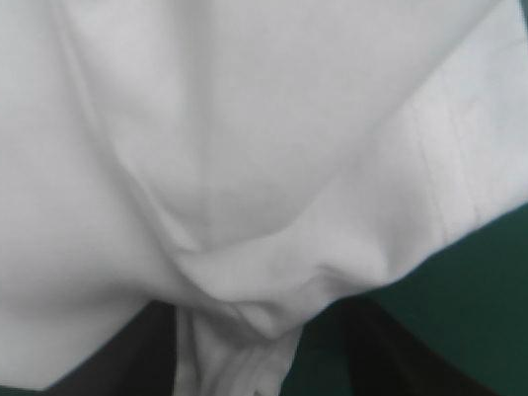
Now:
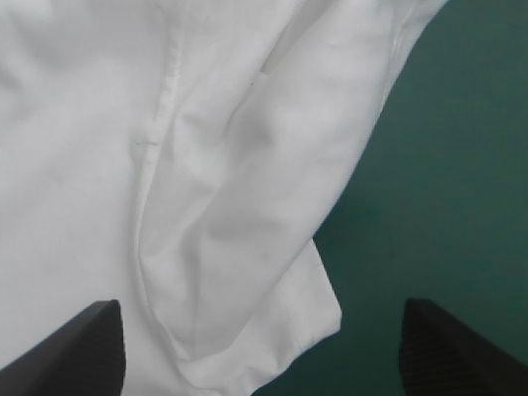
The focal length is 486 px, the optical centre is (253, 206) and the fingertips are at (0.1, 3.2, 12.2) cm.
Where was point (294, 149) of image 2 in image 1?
out of view
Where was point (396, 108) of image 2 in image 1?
out of view
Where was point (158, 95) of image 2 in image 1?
out of view
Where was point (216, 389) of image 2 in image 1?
[256, 302]
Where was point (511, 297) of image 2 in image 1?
out of view
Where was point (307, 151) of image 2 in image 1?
out of view
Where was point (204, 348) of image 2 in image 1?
[231, 226]
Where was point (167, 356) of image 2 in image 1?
[155, 240]
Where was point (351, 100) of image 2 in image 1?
out of view
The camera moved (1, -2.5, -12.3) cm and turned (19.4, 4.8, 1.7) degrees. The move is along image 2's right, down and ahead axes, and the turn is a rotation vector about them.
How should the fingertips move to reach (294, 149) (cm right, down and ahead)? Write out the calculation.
Same point in image 1: out of view, so can't triangulate
Depth by eye ~ 19.0 cm
Right of the camera = (x - centre x) * depth / focal length = (294 - 253) * 19.0 / 486 = 1.6 cm
Down from the camera = (y - centre y) * depth / focal length = (149 - 206) * 19.0 / 486 = -2.2 cm
From the fingertips = (right, down, depth) - fingertips = (1.6, -2.2, 19.0) - (0.1, 3.2, 12.2) = (1.5, -5.4, 6.8) cm
Is that point where the fingertips would close? no
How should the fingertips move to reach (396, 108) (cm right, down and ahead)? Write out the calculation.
Same point in image 1: out of view, so can't triangulate
Depth by eye ~ 21.1 cm
Right of the camera = (x - centre x) * depth / focal length = (396 - 253) * 21.1 / 486 = 6.2 cm
Down from the camera = (y - centre y) * depth / focal length = (108 - 206) * 21.1 / 486 = -4.3 cm
From the fingertips = (right, down, depth) - fingertips = (6.2, -4.3, 21.1) - (0.1, 3.2, 12.2) = (6.1, -7.5, 8.9) cm
Is that point where the fingertips would close? no
